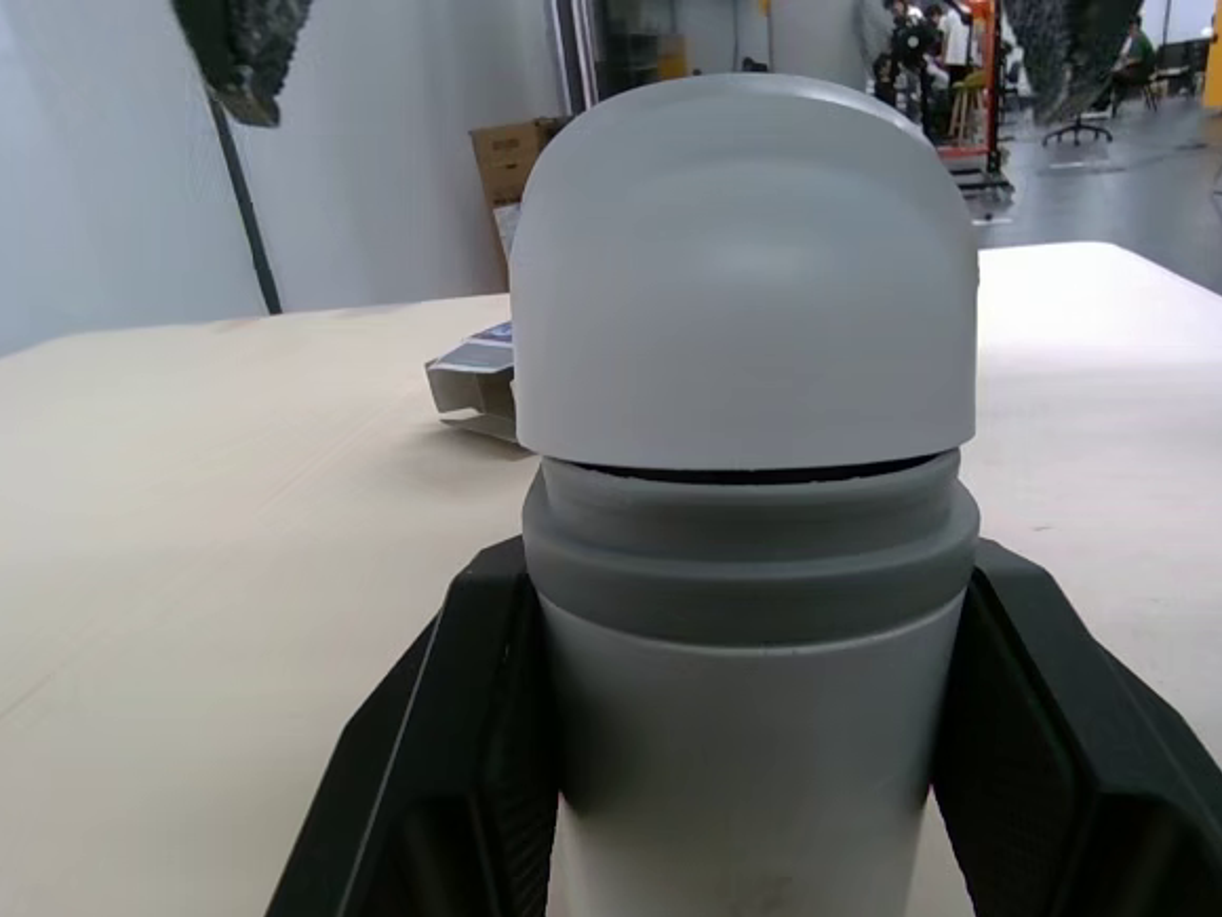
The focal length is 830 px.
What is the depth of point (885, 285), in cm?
6.3
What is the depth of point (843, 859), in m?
0.076
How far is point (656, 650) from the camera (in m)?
0.066
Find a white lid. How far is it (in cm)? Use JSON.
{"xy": [744, 251], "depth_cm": 6.2}
